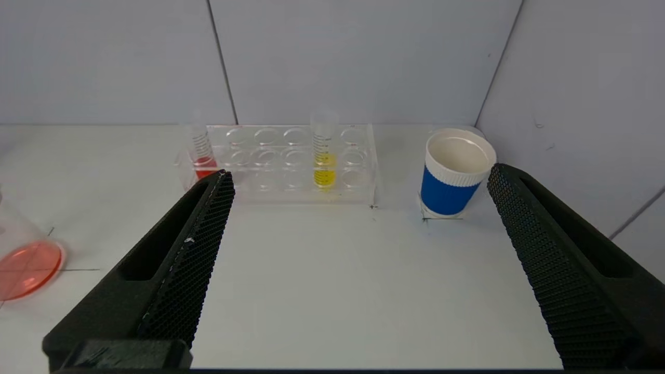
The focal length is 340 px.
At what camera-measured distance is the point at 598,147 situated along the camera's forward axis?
1.044 feet

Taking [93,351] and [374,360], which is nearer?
[93,351]

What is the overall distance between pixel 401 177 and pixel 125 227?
1.193ft

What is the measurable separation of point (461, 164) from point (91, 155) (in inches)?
20.74

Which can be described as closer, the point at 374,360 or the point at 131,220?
the point at 374,360

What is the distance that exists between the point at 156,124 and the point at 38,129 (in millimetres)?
185

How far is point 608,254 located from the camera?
0.082 metres

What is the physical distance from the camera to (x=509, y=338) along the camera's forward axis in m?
0.333

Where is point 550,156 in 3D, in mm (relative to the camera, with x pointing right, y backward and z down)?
(247, -386, -40)

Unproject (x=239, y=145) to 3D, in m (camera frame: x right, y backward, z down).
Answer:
(-0.143, -0.505, -0.068)

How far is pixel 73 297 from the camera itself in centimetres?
35.4

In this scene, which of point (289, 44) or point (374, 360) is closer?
point (374, 360)

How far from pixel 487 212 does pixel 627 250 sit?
0.161 m

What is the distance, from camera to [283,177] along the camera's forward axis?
450 mm

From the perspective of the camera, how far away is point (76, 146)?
51.7cm

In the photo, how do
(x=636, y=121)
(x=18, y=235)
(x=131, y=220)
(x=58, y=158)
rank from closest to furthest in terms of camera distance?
1. (x=636, y=121)
2. (x=18, y=235)
3. (x=131, y=220)
4. (x=58, y=158)

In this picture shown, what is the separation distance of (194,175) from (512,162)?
0.419 m

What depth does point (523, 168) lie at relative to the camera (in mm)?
440

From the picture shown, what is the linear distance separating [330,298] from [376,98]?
1.040 ft

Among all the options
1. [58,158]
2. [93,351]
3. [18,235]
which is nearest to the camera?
[93,351]

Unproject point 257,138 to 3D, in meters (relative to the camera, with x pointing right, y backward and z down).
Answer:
(-0.118, -0.520, -0.082)

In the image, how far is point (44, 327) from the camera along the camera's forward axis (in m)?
0.333

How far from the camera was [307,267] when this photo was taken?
15.04 inches
